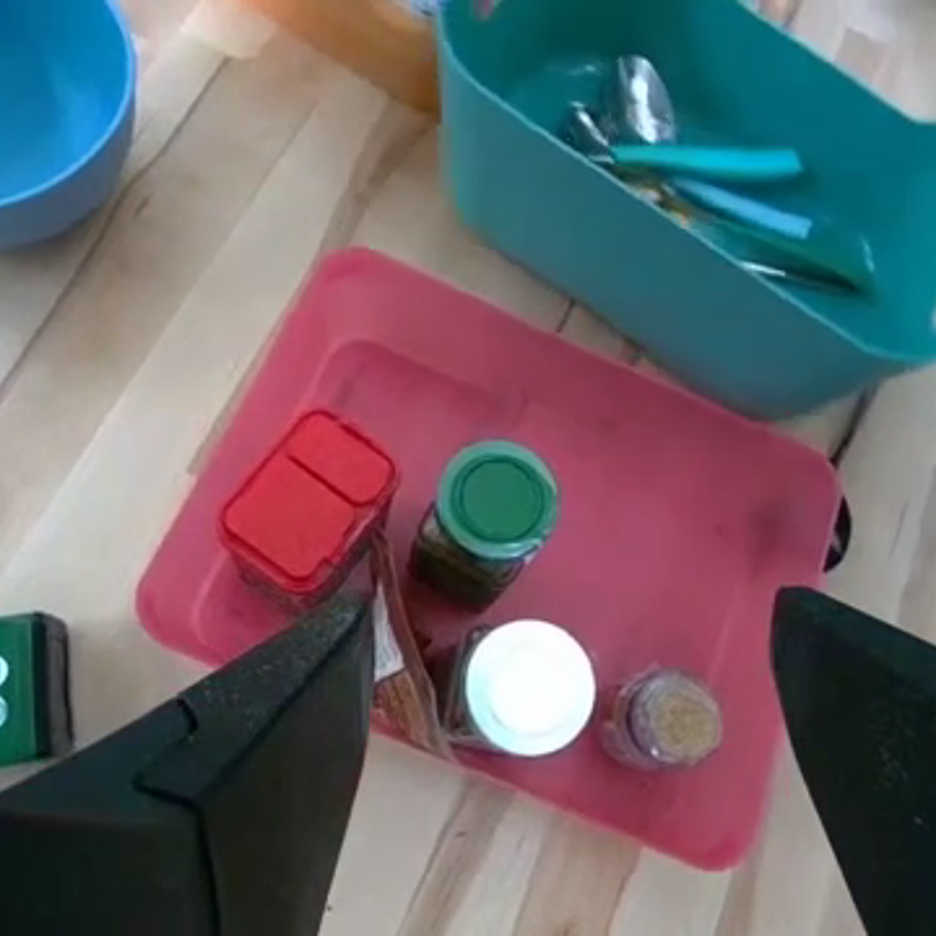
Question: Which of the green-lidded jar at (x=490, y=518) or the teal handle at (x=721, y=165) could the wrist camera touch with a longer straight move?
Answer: The teal handle

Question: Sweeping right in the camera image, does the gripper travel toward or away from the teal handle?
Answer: Toward

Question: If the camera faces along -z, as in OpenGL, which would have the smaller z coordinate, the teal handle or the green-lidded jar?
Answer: The teal handle

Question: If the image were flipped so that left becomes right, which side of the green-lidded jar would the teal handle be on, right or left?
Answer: Left

